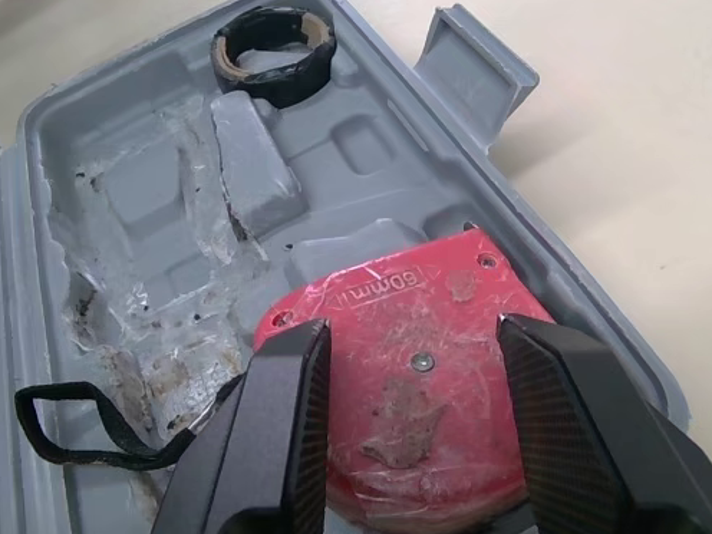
Input: The spot at pixel [236, 17] is how far from the camera (millimetres)? No need to be exact.
Output: 201
Input: What's the z-distance of the spot at pixel [682, 121] from the camera (millimetres)? No need to be exact.
Output: 156
Input: How far off is the spot at pixel [71, 282] from whoever took this picture (millimetres)? No need to be exact.
Output: 161
Input: checking depth order, the spot at pixel [602, 145] or the spot at pixel [424, 507] nearer the camera?
Output: spot at pixel [424, 507]
Input: Is the spot at pixel [530, 372] more remote from the camera than the spot at pixel [33, 524]? True or false?
Output: False
Input: Not the pixel distance, the real one: how far is the spot at pixel [71, 282] from the spot at pixel [33, 524] (millimetres)? No need to be exact.
Output: 68
Input: Determine the distance from the spot at pixel [602, 145] to the spot at pixel [682, 121]. I need it in millimetres. No need to be exact.
Output: 23
